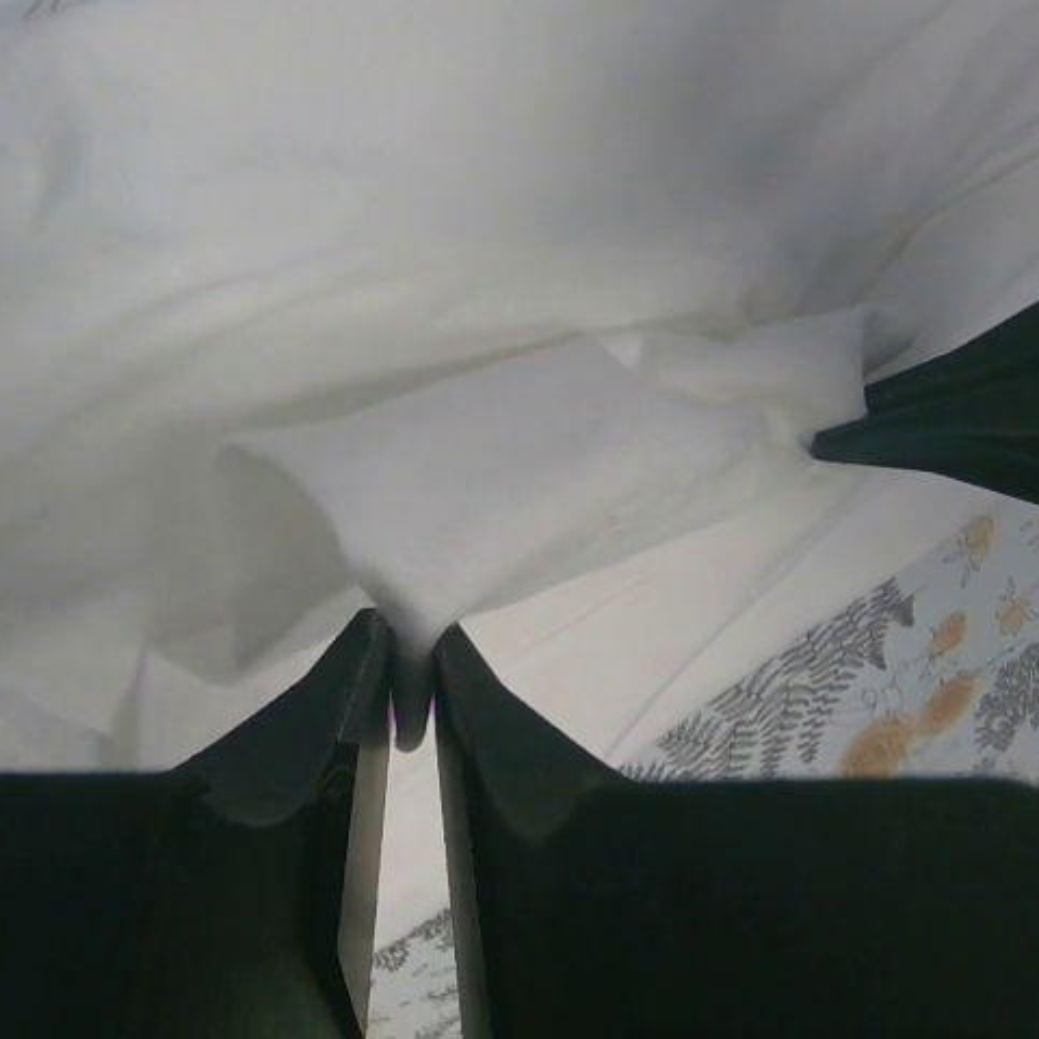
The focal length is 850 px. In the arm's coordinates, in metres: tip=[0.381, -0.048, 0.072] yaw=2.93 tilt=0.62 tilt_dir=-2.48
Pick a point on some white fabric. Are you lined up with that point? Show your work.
White fabric: at (154, 232)
Where the gripper would land if lowered vertically: (405, 629)
Offset right in the image ≈ -0.028 m
Offset up in the image ≈ 0.064 m
Image right, in the arm's axes = (cos(yaw), sin(yaw)) = (cos(2.93), sin(2.93)) = (-0.978, 0.210)
Image up, in the arm's axes = (-sin(yaw), cos(yaw)) = (-0.210, -0.978)
Move = offset right × image right + offset up × image up = -0.028 × (-0.978, 0.210) + 0.064 × (-0.210, -0.978) = (0.014, -0.068) m
New position = tip + move = (0.381, -0.048) + (0.014, -0.068) = (0.395, -0.116) m
Distance to move = √(0.014² + (-0.068)²) = 0.069 m
Lined up (within 0.02 m)? 0.069 ≥ 0.02, so no
